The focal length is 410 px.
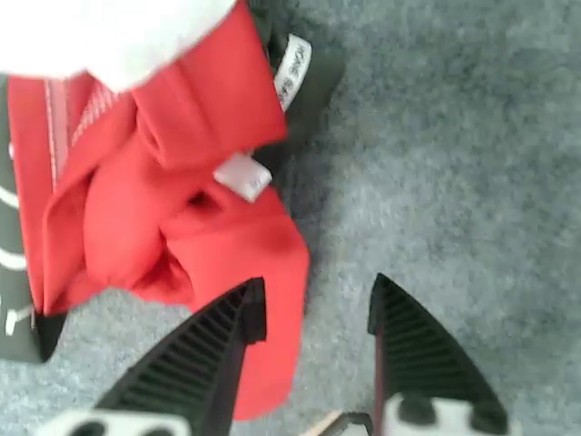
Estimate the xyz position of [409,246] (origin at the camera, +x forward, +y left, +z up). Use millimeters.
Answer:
(203, -62, -15)

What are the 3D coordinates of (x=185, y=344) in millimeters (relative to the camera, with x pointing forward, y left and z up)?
(100, 23, -31)

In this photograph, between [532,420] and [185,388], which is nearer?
[185,388]

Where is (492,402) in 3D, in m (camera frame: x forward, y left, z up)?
(0.078, -0.039, -0.035)

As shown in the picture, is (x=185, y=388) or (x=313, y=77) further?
(x=313, y=77)

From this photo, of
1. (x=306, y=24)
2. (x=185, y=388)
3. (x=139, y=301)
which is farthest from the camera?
(x=139, y=301)

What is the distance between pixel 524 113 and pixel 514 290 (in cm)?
9.6

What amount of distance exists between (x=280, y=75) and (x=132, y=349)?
170 mm

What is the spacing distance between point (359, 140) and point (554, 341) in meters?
0.17

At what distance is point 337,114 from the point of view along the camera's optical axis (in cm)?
17.1

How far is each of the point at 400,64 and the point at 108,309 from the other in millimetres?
185

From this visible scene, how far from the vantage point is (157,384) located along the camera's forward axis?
0.09 m

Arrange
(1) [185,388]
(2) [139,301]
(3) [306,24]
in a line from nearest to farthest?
(1) [185,388] < (3) [306,24] < (2) [139,301]

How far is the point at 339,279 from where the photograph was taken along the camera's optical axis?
0.21 meters

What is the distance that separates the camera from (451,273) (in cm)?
21.2

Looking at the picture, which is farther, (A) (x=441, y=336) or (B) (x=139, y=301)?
(B) (x=139, y=301)

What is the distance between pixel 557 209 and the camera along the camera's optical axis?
196mm

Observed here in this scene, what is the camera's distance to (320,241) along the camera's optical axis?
0.20 metres

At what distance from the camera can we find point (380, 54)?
16.1cm

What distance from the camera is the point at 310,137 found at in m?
0.17

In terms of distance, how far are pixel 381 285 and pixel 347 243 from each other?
0.249ft

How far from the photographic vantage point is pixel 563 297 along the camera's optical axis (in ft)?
0.73

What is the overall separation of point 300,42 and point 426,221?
100 millimetres
